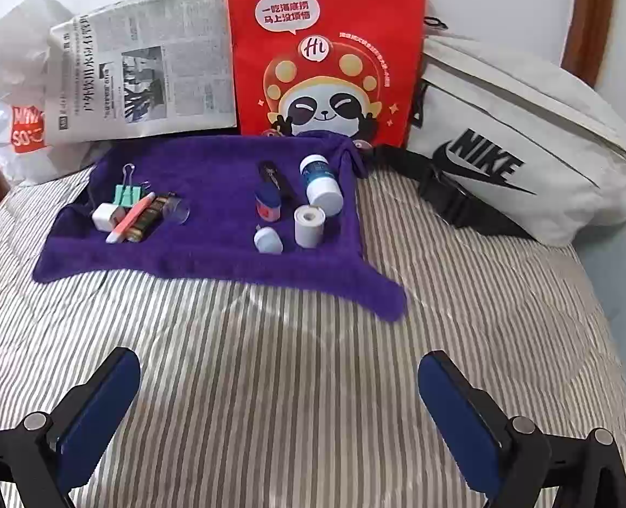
The point at 213,128 vs the purple towel @ 208,256: is the first one nearer the camera?
(A) Yes (B) No
(B) No
Which is closer to where the photo was taken from, the point at 290,217 or the point at 111,444?
(A) the point at 111,444 (B) the point at 290,217
(A) the point at 111,444
The point at 12,258 is how far from the camera?
(A) 0.668 m (B) 1.465 m (C) 0.139 m (D) 0.305 m
(D) 0.305 m
From the camera, how far is the point at 487,213?
(A) 0.734 m (B) 0.349 m
(B) 0.349 m
Need depth of the point at 161,227 from the camera.
(A) 1.071 m (B) 0.340 m (C) 0.603 m (D) 0.192 m
(B) 0.340 m
Can you tell how far the point at 513,220 is from the camera?
(A) 0.357 m (B) 0.163 m
(A) 0.357 m
